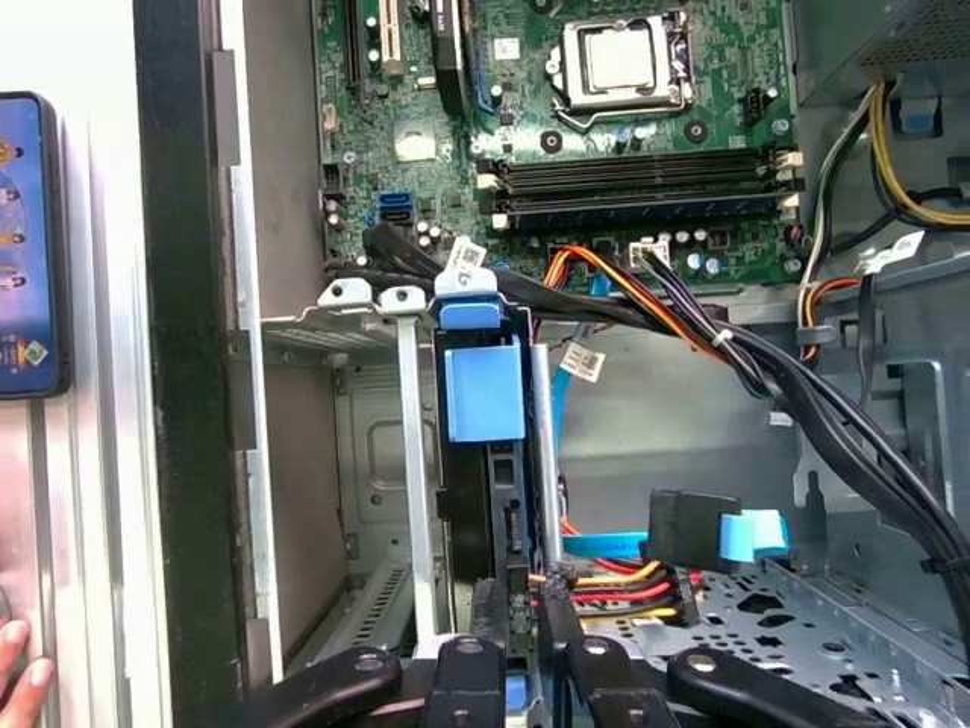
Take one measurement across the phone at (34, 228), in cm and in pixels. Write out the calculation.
Actual size ~ 16.2 cm
Opposite edges: (34, 96), (34, 396)
Size in the image = 396 - 96 = 300 px
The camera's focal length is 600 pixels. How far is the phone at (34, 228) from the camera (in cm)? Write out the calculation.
Distance from the camera = focal length * actual size / size in the image = 600 * 16.2 / 300 = 32.4 cm
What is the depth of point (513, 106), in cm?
31.0
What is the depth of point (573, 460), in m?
0.32
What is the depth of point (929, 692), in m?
0.18
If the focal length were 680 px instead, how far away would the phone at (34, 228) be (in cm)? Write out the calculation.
Distance from the camera = focal length * actual size / size in the image = 680 * 16.2 / 300 = 36.7 cm
